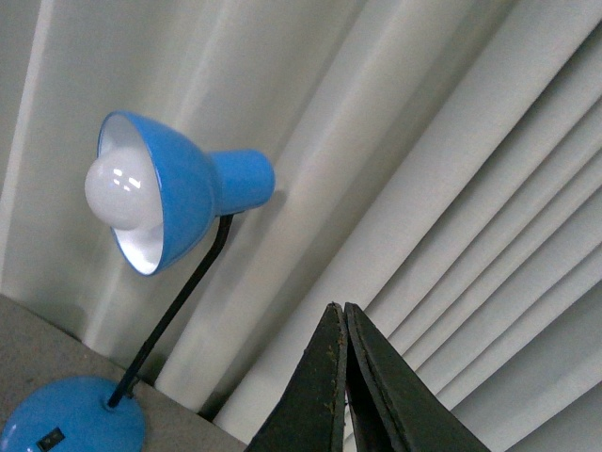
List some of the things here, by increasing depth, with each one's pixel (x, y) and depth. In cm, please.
- blue desk lamp: [125, 139]; 24.7 cm
- white curtain: [437, 164]; 31.6 cm

